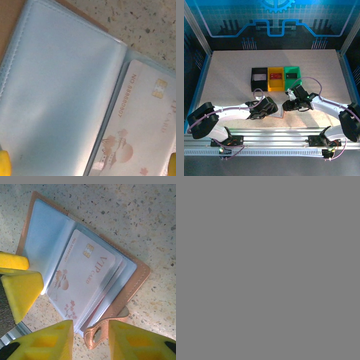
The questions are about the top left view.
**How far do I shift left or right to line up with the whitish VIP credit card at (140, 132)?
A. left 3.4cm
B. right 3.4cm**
B.

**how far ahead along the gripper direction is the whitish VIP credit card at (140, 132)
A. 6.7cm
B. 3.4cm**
B.

